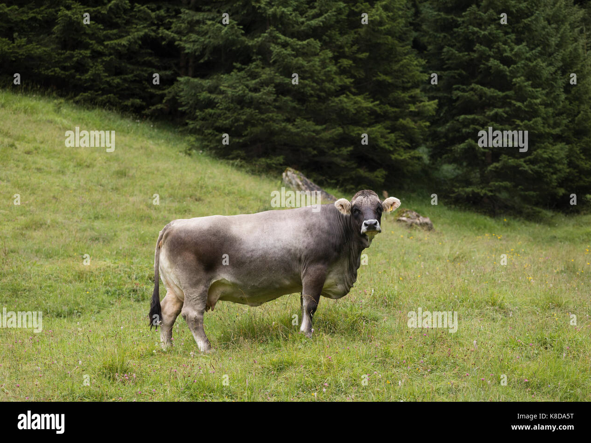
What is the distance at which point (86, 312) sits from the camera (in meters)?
9.37

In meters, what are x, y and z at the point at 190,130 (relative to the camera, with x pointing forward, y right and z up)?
(25.64, -5.24, 4.51)

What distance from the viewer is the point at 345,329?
763cm

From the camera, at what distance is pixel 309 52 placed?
76.9ft

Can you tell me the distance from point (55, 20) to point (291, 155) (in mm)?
13272

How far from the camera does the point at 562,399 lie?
5.77 meters

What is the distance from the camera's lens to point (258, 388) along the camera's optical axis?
5.69 meters

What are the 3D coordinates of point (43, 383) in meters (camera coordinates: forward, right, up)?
(5.77, -2.83, -1.82)

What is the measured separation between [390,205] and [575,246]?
1438 cm

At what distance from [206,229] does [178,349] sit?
1698 mm

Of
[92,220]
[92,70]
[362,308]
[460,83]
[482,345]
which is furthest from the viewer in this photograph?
[460,83]

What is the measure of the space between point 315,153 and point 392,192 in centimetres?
572

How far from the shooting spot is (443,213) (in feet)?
81.0

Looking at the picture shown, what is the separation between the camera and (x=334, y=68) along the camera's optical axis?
79.9 ft

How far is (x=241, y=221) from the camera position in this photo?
751cm

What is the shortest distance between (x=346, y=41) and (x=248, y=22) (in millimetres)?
5054

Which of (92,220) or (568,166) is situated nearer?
(92,220)

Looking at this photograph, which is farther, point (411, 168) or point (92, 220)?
point (411, 168)

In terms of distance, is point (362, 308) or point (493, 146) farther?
point (493, 146)

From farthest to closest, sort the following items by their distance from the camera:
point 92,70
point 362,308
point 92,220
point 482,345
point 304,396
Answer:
1. point 92,70
2. point 92,220
3. point 362,308
4. point 482,345
5. point 304,396

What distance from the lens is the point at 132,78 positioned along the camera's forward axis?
2672 cm

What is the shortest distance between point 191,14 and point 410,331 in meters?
23.0

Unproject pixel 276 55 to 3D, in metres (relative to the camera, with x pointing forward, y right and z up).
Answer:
(22.56, -0.83, 7.28)
